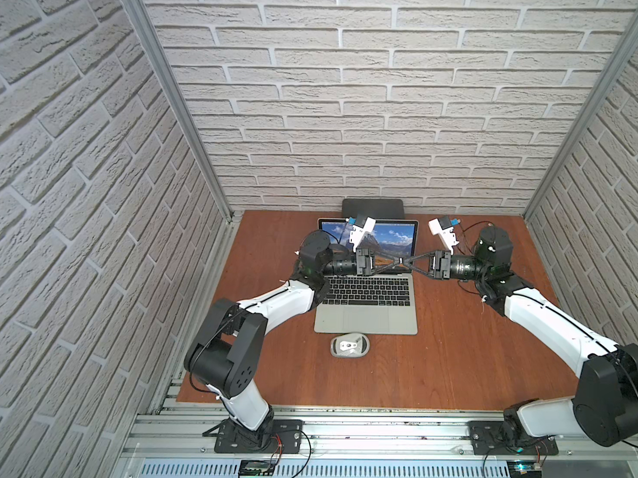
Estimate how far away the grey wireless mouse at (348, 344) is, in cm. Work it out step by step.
Real size ≈ 11.3 cm
Opposite edges: (328, 344), (369, 344)
Size in the image = 369 − 328 = 41 px
Focal length ≈ 310 px
Distance = focal length × real size / size in the image = 310 × 11.3 / 41 = 85.4 cm
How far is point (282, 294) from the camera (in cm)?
59.9
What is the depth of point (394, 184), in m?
1.164
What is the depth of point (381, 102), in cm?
92.4
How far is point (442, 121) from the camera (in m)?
0.972
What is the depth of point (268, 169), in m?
1.114
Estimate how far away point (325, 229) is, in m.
0.959
